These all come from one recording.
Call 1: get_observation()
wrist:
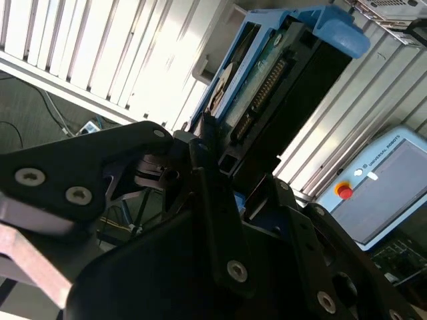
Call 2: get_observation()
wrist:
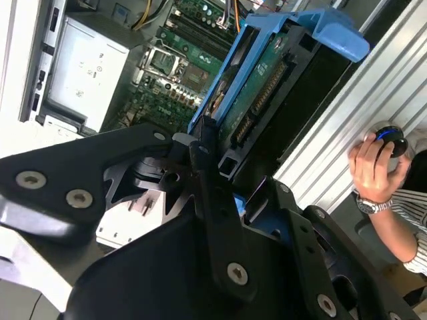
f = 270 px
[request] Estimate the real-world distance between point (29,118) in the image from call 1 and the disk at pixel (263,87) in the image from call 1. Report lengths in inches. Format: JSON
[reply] {"answer_in": 65.6}
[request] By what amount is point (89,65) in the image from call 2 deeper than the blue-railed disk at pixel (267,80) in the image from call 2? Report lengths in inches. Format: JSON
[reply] {"answer_in": 8.4}
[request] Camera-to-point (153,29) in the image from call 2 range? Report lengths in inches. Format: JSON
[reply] {"answer_in": 17.8}
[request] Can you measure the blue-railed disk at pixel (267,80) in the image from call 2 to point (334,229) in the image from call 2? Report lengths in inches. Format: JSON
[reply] {"answer_in": 2.8}
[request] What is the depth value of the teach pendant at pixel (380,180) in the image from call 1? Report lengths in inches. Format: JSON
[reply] {"answer_in": 22.8}
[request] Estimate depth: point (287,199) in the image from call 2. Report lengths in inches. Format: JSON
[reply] {"answer_in": 4.6}
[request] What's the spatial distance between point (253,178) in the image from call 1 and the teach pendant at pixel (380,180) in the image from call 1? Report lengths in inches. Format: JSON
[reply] {"answer_in": 22.4}
